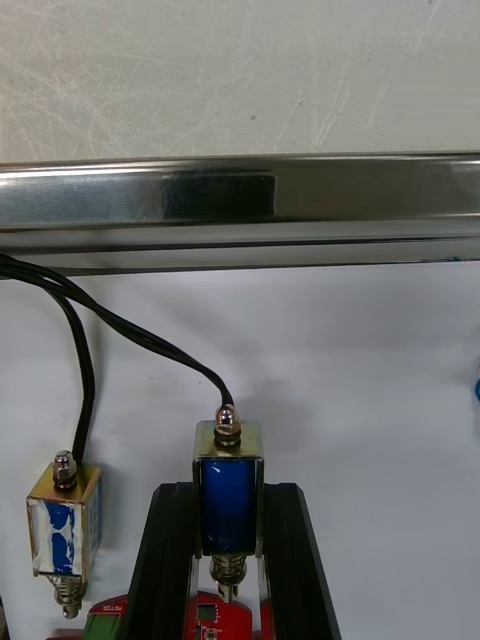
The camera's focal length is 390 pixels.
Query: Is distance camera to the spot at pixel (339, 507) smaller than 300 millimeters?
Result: yes
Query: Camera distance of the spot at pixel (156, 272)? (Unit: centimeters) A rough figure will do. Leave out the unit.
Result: 10
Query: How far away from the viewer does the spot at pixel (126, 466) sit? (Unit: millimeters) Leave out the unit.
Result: 117
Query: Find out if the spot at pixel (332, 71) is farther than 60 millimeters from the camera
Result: yes
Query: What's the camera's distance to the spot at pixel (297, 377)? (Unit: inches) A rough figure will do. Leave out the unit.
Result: 4
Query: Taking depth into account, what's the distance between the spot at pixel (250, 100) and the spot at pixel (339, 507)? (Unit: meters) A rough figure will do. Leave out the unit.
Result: 0.12
